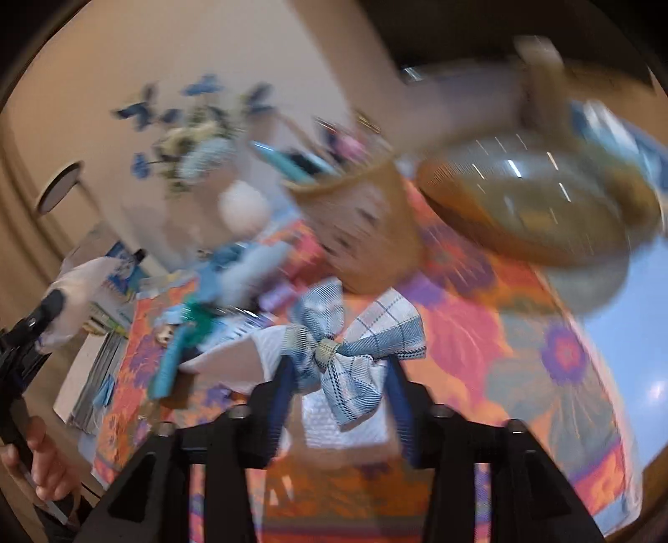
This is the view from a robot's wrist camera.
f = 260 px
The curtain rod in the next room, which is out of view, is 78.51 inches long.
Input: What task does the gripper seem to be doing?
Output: Handling a fabric bow
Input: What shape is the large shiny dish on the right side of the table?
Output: It is round and shallow.
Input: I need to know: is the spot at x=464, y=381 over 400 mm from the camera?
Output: no
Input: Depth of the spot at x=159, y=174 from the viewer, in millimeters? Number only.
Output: 450
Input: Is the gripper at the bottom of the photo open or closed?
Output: Partly open
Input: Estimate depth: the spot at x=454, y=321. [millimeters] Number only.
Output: 185
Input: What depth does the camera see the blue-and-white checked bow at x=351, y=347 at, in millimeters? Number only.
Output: 120
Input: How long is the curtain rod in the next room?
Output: The curtain rod is 78.51 inches long.
